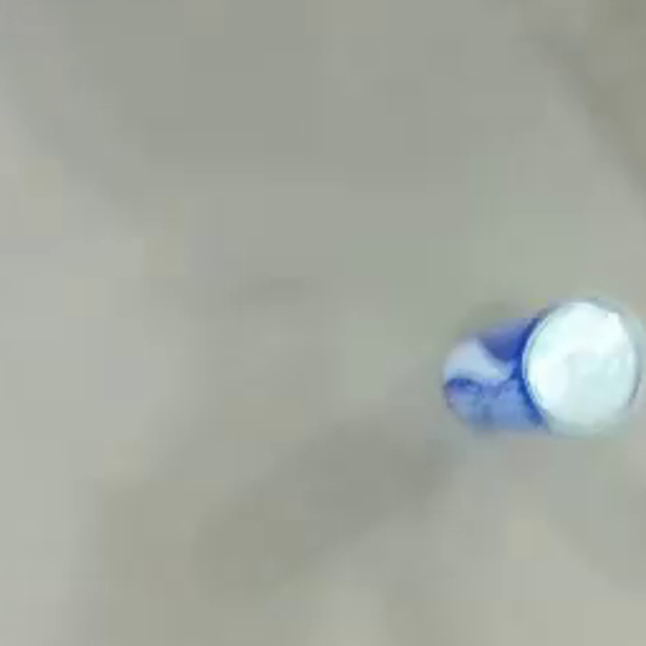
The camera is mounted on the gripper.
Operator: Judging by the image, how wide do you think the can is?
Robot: approximately 1.8 inches
